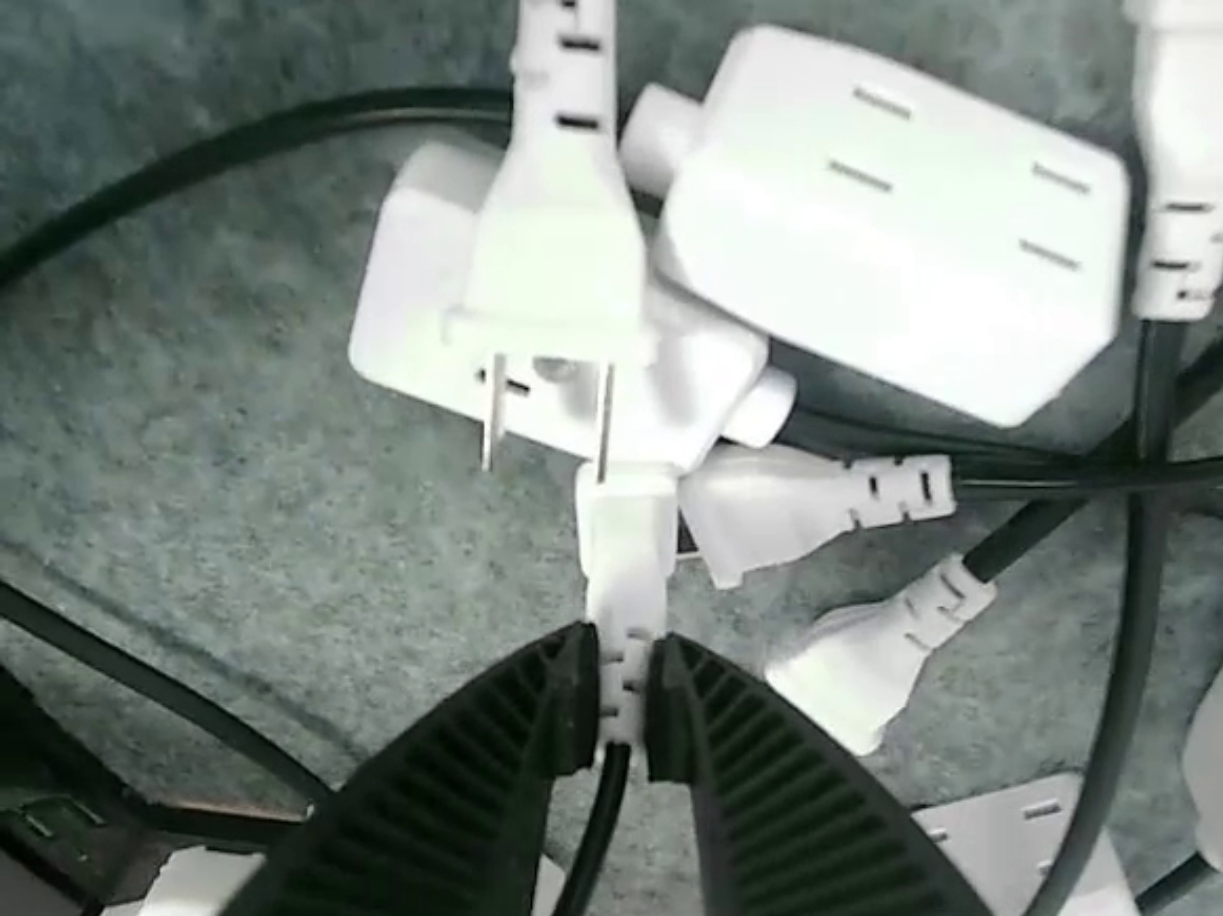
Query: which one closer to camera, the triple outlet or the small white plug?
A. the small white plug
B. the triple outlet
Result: B.
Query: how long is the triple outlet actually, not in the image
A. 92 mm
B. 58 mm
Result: B.
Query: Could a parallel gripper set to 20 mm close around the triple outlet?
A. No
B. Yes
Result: A.
